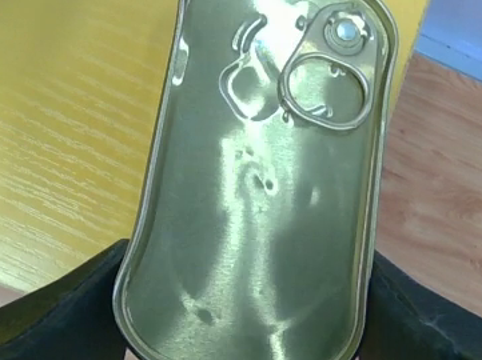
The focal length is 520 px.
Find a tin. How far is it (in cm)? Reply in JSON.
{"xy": [241, 286], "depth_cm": 12.3}
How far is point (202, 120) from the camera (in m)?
0.133
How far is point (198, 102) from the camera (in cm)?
13.4
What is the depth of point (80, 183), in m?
0.161
